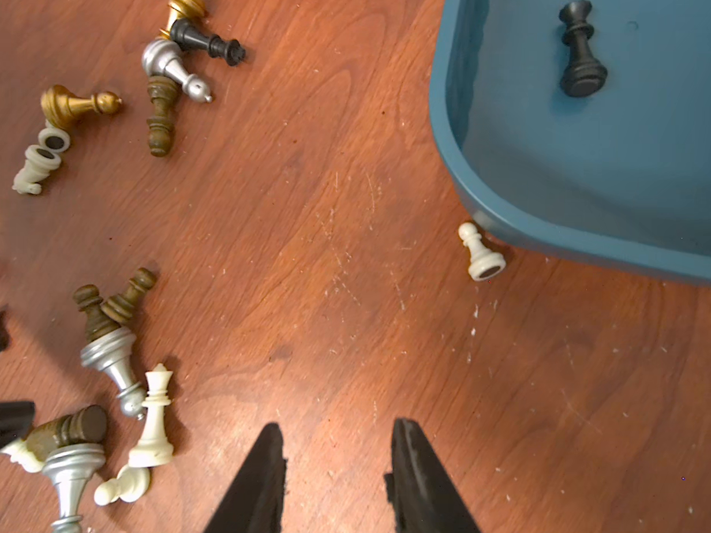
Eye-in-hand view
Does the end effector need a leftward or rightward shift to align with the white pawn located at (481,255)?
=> right
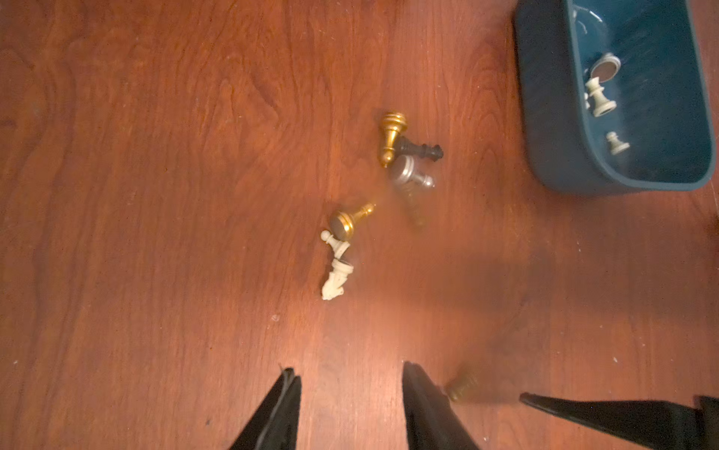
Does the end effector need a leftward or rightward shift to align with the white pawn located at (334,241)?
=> left
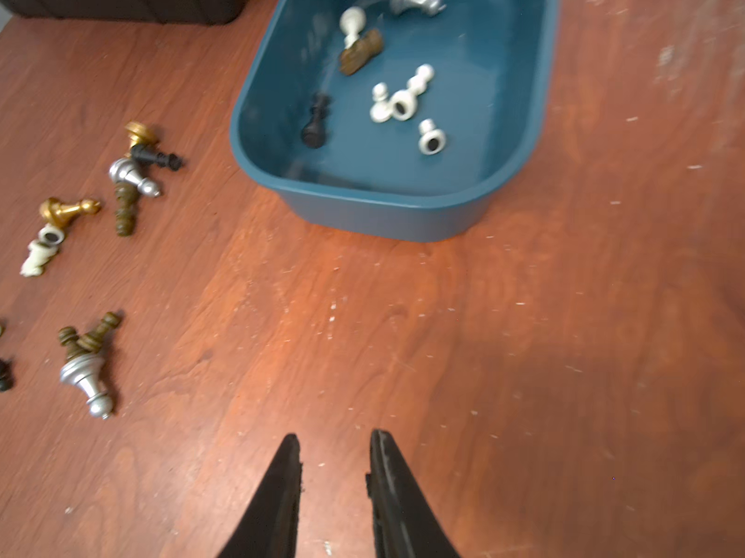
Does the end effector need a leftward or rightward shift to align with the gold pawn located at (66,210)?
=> left
